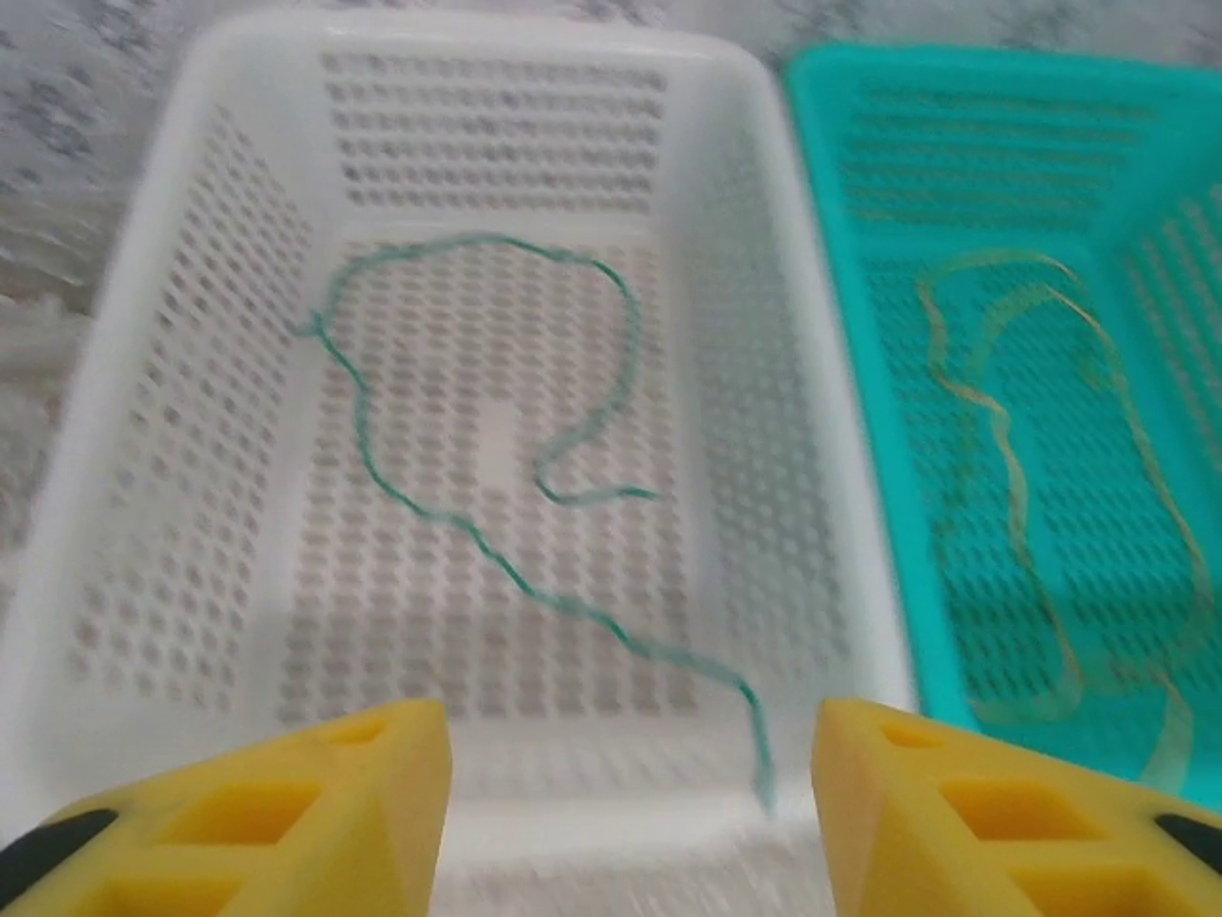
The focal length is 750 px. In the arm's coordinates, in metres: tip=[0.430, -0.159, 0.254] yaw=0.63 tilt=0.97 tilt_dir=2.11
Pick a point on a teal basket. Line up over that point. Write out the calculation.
Teal basket: at (948, 153)
Spot straight below the gripper: (576, 818)
Offset right in the picture ≈ 0.199 m
Offset up in the picture ≈ 0.338 m
Picture right, in the arm's axes = (cos(yaw), sin(yaw)) = (cos(0.63), sin(0.63)) = (0.808, 0.589)
Picture up, in the arm's axes = (-sin(yaw), cos(yaw)) = (-0.589, 0.808)
Move = offset right × picture right + offset up × picture up = 0.199 × (0.808, 0.589) + 0.338 × (-0.589, 0.808) = (-0.038, 0.390) m
Target = tip + move = (0.430, -0.159) + (-0.038, 0.390) = (0.392, 0.231) m
Length of the move = √((-0.038)² + 0.390²) = 0.392 m
Lined up already (within 0.02 m)? 0.392 ≥ 0.02, so no
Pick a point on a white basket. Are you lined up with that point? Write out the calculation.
White basket: at (222, 593)
Spot straight below the gripper: (576, 818)
Offset right in the picture ≈ -0.137 m
Offset up in the picture ≈ 0.084 m
Picture right, in the arm's axes = (cos(yaw), sin(yaw)) = (cos(0.63), sin(0.63)) = (0.808, 0.589)
Picture up, in the arm's axes = (-sin(yaw), cos(yaw)) = (-0.589, 0.808)
Move = offset right × picture right + offset up × picture up = -0.137 × (0.808, 0.589) + 0.084 × (-0.589, 0.808) = (-0.160, -0.013) m
Target = tip + move = (0.430, -0.159) + (-0.160, -0.013) = (0.270, -0.172) m
Length of the move = √((-0.160)² + (-0.013)²) = 0.161 m
Lined up (within 0.02 m)? 0.161 ≥ 0.02, so no
